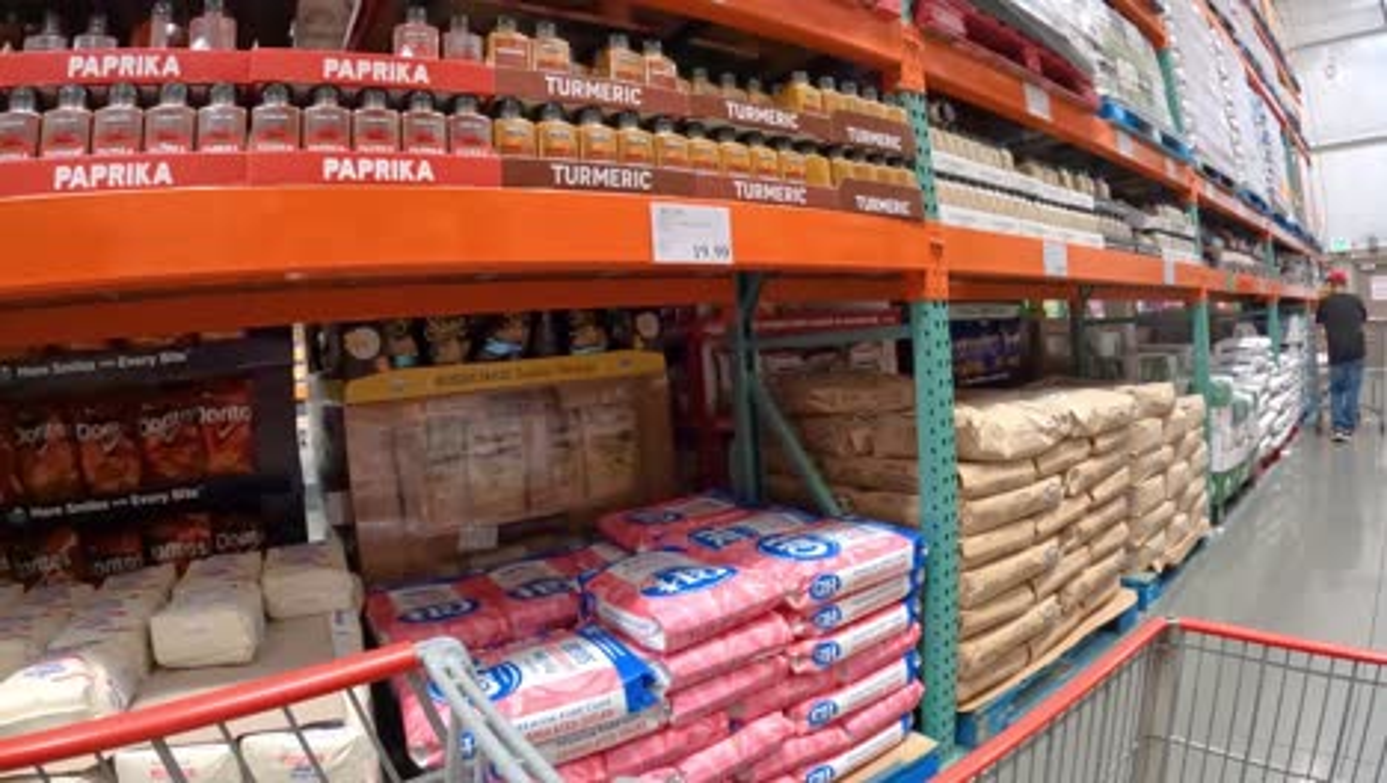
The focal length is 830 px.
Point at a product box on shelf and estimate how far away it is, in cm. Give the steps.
Position in the image: (499, 452)
Opposite edges: (354, 490), (668, 407)
Apparent size = sqrt((668 - 354)**2 + (490 - 407)**2) = 325 px
Actual size ~ 84.5 cm
Depth = focal length * actual size / apparent size = 830 * 84.5 / 325 = 215.8 cm
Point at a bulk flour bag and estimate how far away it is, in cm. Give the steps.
Position in the image: (834, 559)
Opposite edges: (736, 565), (923, 550)
Apparent size = sqrt((923 - 736)**2 + (565 - 550)**2) = 188 px
Actual size ~ 41.7 cm
Depth = focal length * actual size / apparent size = 830 * 41.7 / 188 = 184.1 cm
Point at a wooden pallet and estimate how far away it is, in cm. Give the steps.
Position in the image: (1047, 671)
Opposite edges: (958, 739), (1136, 603)
Apparent size = sqrt((1136 - 958)**2 + (739 - 603)**2) = 224 px
Actual size ~ 68.6 cm
Depth = focal length * actual size / apparent size = 830 * 68.6 / 224 = 254.2 cm
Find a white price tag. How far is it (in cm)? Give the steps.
Position in the image: (692, 235)
Opposite edges: (650, 226), (730, 241)
Apparent size = sqrt((730 - 650)**2 + (241 - 226)**2) = 81 px
Actual size ~ 15.1 cm
Depth = focal length * actual size / apparent size = 830 * 15.1 / 81 = 154.7 cm
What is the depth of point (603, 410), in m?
2.32
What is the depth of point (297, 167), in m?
1.23
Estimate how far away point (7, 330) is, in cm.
161.2
